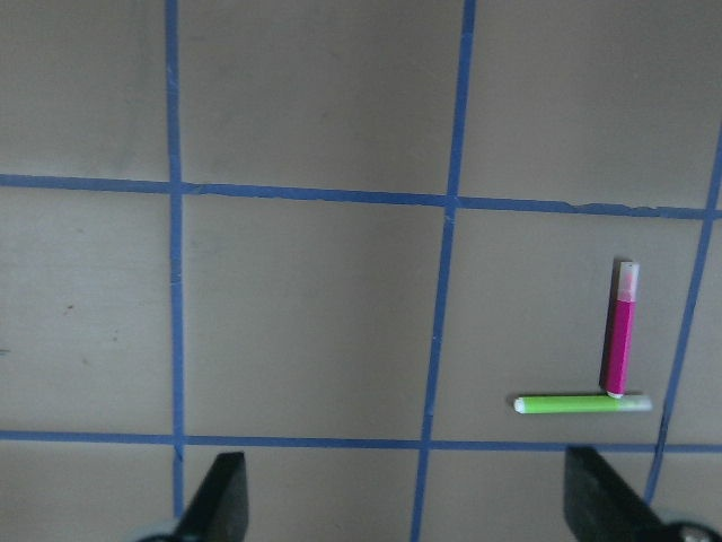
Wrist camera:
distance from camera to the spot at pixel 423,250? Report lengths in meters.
Approximately 0.469 meters
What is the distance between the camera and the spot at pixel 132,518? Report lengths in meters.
Approximately 0.520 meters
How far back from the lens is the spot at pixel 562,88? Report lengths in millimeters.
Approximately 442 millimeters
